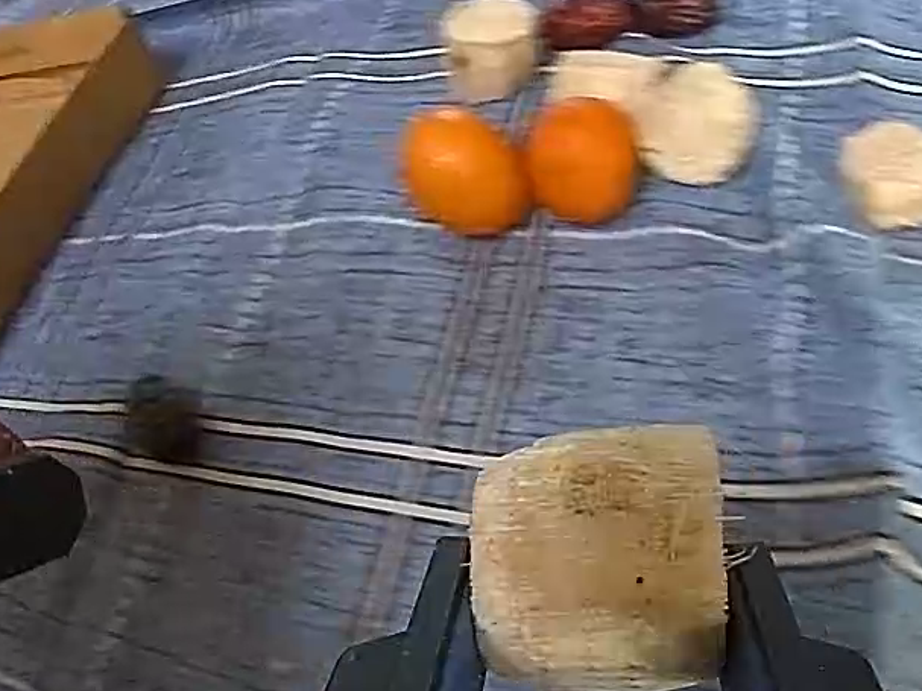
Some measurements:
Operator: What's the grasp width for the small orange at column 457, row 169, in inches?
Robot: 1.2
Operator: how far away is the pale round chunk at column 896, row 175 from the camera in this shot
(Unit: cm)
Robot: 22.2
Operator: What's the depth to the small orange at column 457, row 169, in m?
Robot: 0.240
